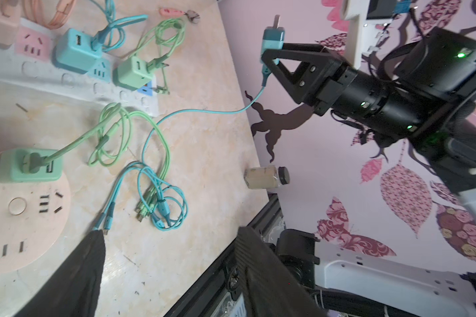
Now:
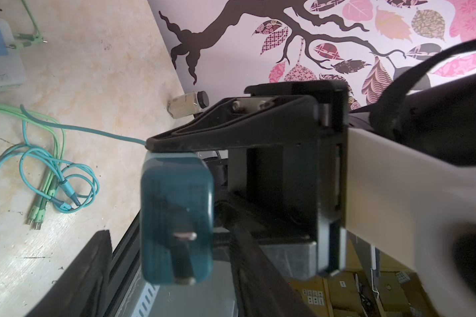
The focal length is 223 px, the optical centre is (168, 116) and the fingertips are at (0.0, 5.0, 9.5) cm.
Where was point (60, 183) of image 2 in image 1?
[160, 201]
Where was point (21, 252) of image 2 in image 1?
[123, 248]
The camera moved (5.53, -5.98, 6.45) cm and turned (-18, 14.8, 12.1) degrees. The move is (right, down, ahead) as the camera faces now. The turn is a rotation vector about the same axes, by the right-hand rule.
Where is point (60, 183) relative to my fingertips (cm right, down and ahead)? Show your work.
In image 1: (160, 201)
Lens distortion: small
Corrected for the turn = (160, 201) rotated by (18, -14.8, -12.1) degrees = (114, 135)
Disparity in x = 114 - 60 = 54 px
Pixels from centre = 114 - 168 = -54 px
Depth = (focal length * move right - pixels from centre * move ahead) / disparity = (223 * 5.53 - (-54) * 6.45) / 54 = (1233.19 - (-348.3)) / 54 = 1581.49 / 54 = 29.3 cm
Right of the camera: about -14.1 cm
Down from the camera: about 8.2 cm
From the fingertips = (right, down, depth) - fingertips = (-14.1, 8.2, 29.3) - (0.0, 5.0, 9.5) = (-14.1, 3.2, 19.8) cm
If I closed now, would that point be between the fingertips? no
